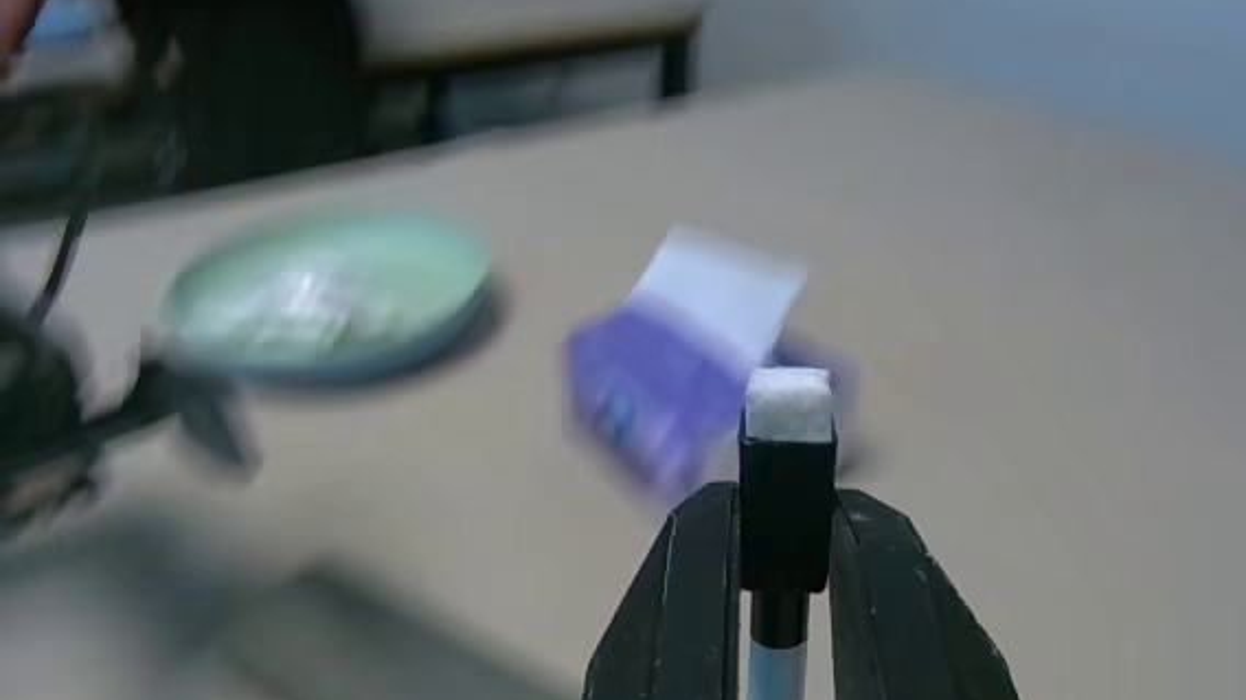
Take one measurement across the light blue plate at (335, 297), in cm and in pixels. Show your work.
Physical size ~ 18.9 cm
Edges: (163, 297), (483, 297)
Apparent size = 483 - 163 = 320 px
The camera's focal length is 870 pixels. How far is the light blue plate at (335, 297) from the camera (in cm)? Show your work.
Depth = focal length * physical size / apparent size = 870 * 18.9 / 320 = 51.4 cm
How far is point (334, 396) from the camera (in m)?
0.485
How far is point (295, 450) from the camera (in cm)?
44.3
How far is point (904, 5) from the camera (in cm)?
154.9
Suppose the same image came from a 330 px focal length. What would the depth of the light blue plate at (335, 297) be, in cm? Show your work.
Depth = focal length * physical size / apparent size = 330 * 18.9 / 320 = 19.5 cm
